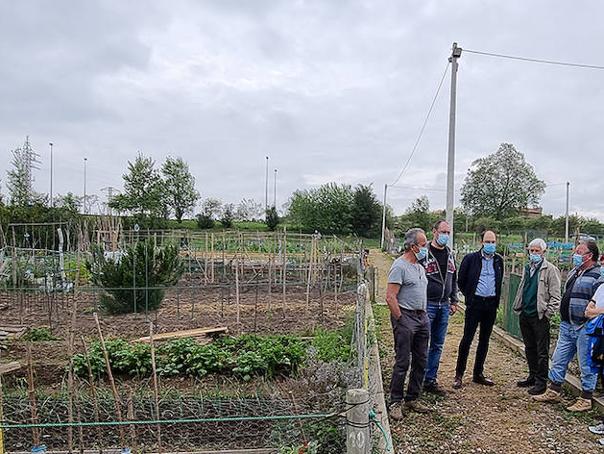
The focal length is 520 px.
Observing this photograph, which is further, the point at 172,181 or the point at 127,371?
the point at 172,181

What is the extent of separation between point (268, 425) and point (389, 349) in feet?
14.4

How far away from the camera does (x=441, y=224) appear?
19.0 ft

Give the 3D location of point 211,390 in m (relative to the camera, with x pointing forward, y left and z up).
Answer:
(5.55, 0.88, -1.74)

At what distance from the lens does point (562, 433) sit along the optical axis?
4.43 meters

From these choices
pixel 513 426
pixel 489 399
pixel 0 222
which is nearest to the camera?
pixel 513 426

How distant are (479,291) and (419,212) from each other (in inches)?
2260

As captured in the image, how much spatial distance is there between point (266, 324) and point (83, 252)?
7.56 meters

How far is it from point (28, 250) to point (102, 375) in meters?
14.3

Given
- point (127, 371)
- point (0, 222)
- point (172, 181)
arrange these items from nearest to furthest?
1. point (127, 371)
2. point (0, 222)
3. point (172, 181)

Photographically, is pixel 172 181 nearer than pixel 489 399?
No

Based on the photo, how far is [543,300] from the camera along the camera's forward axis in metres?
5.29

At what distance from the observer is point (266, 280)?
20.4 meters

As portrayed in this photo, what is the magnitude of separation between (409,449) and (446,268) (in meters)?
2.08

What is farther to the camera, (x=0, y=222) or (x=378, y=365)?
(x=0, y=222)

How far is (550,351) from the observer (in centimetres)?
735

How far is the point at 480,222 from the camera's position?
41.4 m

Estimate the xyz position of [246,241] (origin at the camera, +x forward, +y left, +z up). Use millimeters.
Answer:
(31667, 2857, -1125)

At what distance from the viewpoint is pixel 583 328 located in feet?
15.8

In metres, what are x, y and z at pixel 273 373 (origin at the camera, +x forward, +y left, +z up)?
(6.45, 0.30, -1.84)

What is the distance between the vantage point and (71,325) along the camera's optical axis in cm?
405

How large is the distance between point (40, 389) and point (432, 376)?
4.22 meters

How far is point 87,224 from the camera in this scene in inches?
890
